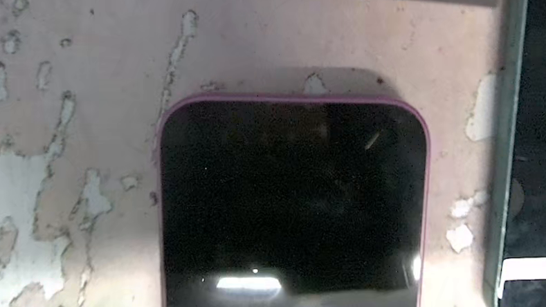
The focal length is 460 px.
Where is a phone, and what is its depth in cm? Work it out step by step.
Position in the image: (290, 181)
Edge pixels: (165, 292), (417, 292)
Size in pixels = 417 - 165 = 252 px
Actual size: about 7.2 cm
Depth = focal length * actual size / size in pixels = 460 * 7.2 / 252 = 13.1 cm
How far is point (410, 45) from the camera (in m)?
0.130
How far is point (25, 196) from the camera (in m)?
0.130
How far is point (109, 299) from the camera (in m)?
0.134
